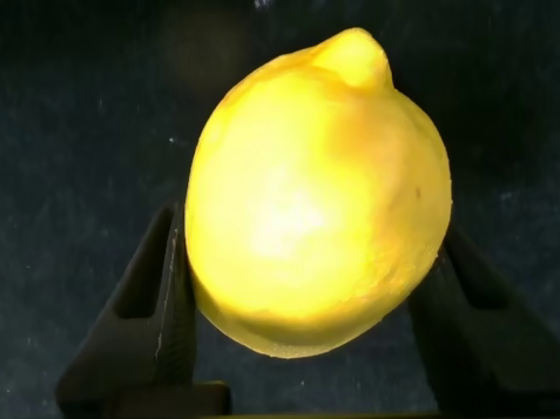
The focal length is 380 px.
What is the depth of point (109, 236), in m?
0.143
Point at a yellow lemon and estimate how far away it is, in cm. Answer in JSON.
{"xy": [318, 210], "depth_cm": 7.0}
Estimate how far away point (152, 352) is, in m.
0.073
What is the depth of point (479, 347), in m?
0.072
